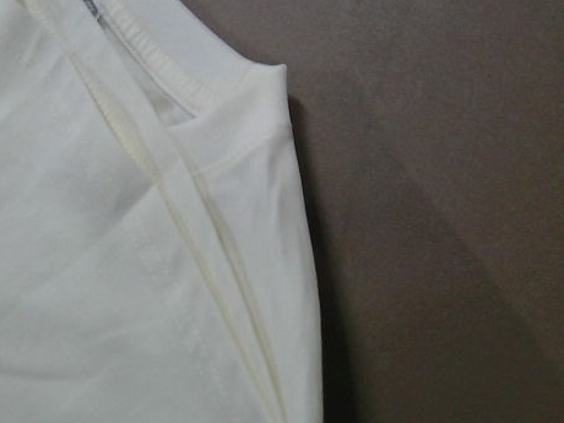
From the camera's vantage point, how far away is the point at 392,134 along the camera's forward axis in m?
0.187

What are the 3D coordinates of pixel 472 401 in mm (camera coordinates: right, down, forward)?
(56, 56, 170)

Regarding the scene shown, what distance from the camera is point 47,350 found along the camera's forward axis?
0.210m

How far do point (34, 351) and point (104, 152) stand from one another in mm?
81

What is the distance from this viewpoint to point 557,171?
0.172 m

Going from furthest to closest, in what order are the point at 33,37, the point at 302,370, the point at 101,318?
the point at 33,37 → the point at 101,318 → the point at 302,370

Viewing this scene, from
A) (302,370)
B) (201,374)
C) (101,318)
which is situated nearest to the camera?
(302,370)

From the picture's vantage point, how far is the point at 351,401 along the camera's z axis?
180 mm

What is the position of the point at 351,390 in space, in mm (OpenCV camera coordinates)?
(22, 57, 180)

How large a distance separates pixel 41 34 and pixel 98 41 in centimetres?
2.8

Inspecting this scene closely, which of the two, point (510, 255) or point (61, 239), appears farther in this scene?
point (61, 239)

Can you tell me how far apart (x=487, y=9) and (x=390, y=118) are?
0.146ft

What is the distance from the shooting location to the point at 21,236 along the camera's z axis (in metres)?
0.221

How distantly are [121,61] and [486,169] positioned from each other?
5.51 inches

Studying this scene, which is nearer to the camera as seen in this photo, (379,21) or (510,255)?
(510,255)

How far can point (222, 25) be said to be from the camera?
210 mm

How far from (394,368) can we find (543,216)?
64 millimetres

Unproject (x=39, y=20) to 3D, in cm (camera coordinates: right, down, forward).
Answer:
(-10.1, -8.0, 23.2)

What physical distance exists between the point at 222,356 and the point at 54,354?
73 mm

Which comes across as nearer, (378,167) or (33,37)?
(378,167)

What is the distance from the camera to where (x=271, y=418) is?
0.547 feet

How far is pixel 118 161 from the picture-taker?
8.36 inches

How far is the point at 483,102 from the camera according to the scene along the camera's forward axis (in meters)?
0.180
